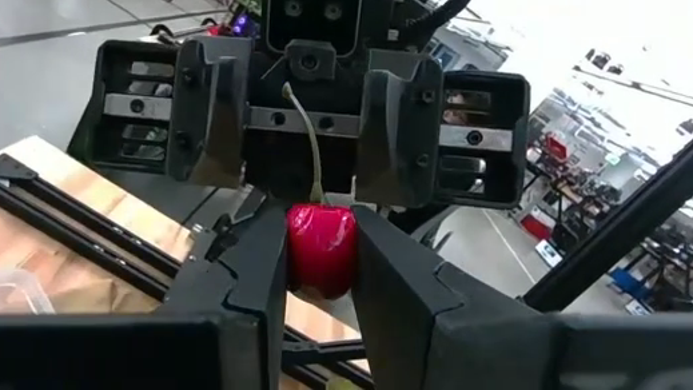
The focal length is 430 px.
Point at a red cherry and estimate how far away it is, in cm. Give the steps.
Position in the image: (322, 225)
Opposite edges: (321, 205), (321, 297)
Apparent size = 297 - 205 = 92 px
Actual size ≈ 2.0 cm
Depth = focal length · actual size / apparent size = 430 · 2.0 / 92 = 9.3 cm
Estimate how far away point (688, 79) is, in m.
4.518
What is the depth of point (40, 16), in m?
3.382
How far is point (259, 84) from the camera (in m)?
0.189
